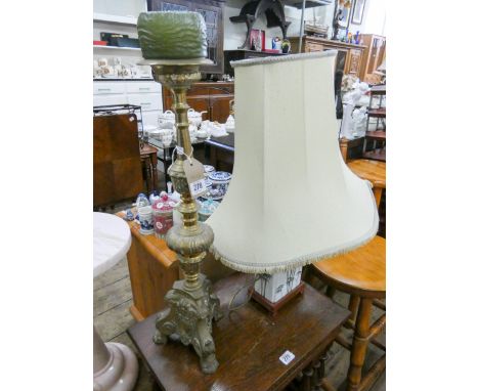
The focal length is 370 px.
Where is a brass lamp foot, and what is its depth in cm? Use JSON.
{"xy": [190, 320], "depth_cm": 69.3}
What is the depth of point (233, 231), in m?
0.633
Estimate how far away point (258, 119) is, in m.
0.562
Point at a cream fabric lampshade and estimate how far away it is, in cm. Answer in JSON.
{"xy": [290, 171], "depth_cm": 58.5}
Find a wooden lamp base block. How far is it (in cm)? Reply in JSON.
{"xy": [277, 303], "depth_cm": 81.1}
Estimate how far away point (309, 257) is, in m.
0.594
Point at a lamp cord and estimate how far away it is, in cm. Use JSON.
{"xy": [248, 298], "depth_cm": 84.8}
